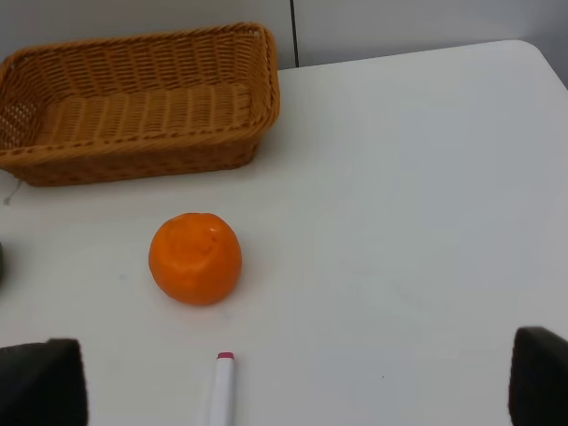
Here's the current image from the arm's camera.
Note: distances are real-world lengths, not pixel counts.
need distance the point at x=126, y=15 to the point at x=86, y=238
28.6 centimeters.

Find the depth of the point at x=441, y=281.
44.6 centimeters.

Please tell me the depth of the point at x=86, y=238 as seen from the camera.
51.7 centimeters.

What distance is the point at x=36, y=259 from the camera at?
50.7 centimeters.

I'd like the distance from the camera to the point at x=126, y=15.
65.4 centimeters.

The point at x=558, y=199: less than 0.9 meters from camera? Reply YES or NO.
YES.

